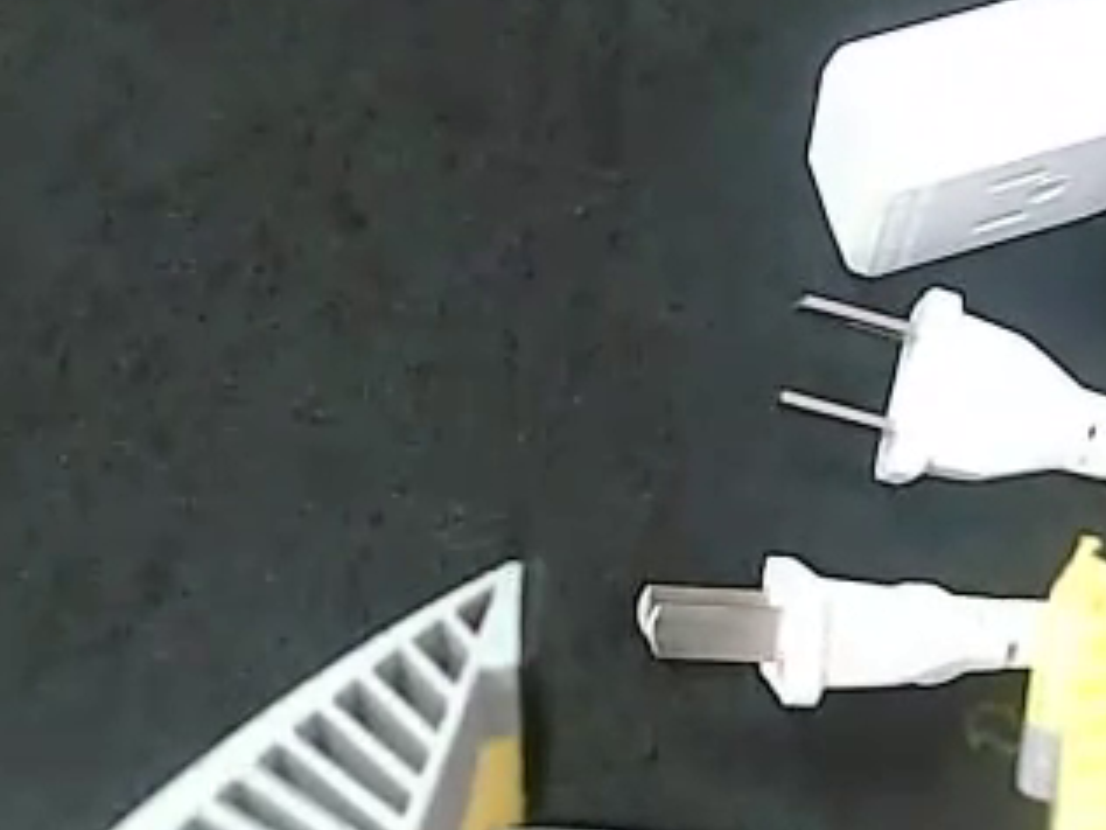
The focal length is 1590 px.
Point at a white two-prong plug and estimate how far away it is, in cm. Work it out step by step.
Position in the image: (841, 642)
Edge pixels: (637, 607), (1010, 671)
Apparent size = sqrt((1010 - 637)^2 + (671 - 607)^2) = 378 px
Physical size ≈ 4.4 cm
Distance = focal length * physical size / apparent size = 1590 * 4.4 / 378 = 18.5 cm
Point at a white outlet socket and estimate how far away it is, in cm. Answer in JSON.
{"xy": [1027, 124], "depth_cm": 18.9}
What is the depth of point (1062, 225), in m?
0.21
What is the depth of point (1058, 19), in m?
0.19
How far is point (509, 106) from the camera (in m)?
0.22
